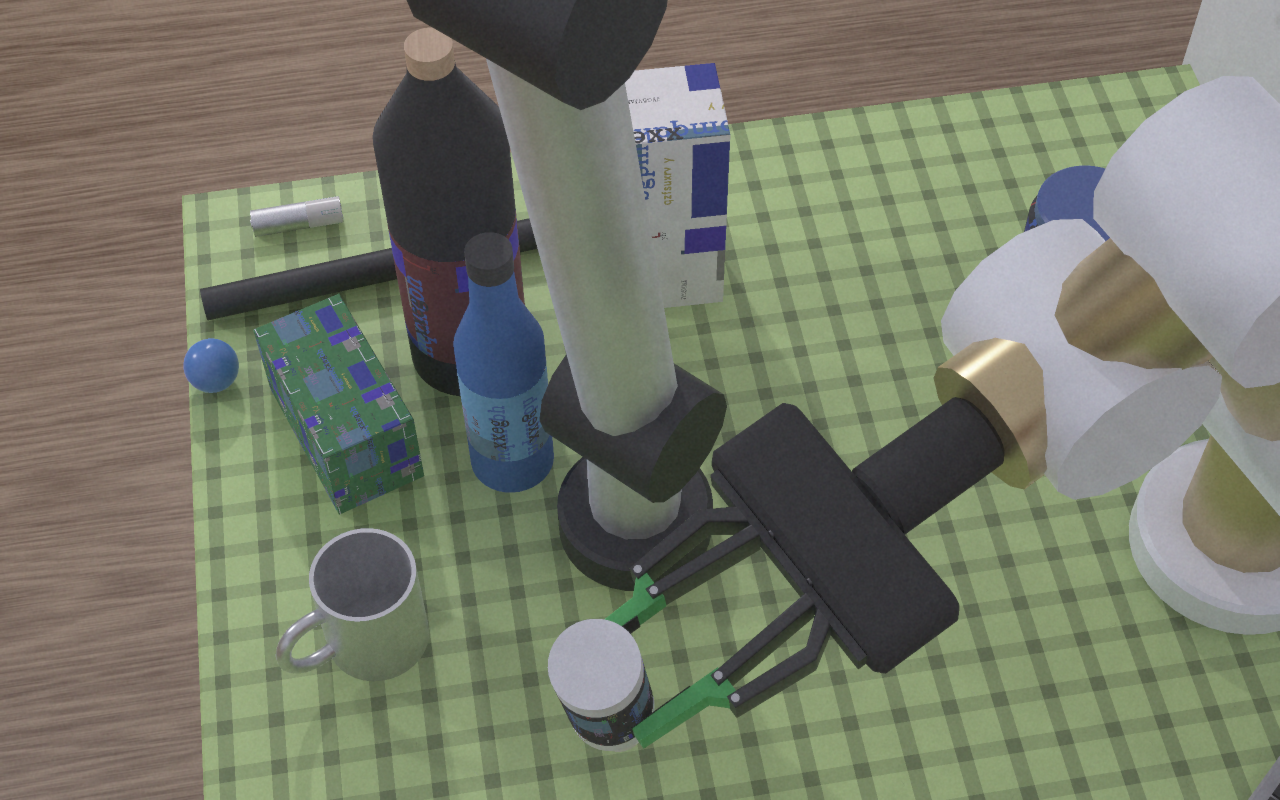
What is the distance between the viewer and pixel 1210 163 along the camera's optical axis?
2.979 ft

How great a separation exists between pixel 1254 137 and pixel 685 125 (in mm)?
460

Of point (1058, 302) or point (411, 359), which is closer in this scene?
point (1058, 302)

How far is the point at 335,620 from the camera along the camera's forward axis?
3.867ft

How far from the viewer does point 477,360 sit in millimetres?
1208

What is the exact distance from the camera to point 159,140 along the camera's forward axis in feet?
8.401

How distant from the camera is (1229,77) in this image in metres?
0.936

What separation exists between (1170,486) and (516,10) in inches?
26.74

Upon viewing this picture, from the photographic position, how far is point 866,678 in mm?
1238

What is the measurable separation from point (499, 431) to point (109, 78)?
62.57 inches

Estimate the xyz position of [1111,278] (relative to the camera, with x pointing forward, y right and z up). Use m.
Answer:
(0.971, 0.246, 0.063)

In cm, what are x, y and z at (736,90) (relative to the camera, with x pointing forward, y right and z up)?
(260.7, 13.5, 43.3)

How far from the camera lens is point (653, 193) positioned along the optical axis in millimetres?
1312

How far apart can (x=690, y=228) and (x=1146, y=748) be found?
0.477 metres

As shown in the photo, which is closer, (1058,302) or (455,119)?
(1058,302)

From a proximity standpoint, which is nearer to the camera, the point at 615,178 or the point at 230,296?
the point at 615,178

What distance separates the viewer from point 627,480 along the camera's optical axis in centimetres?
117.0
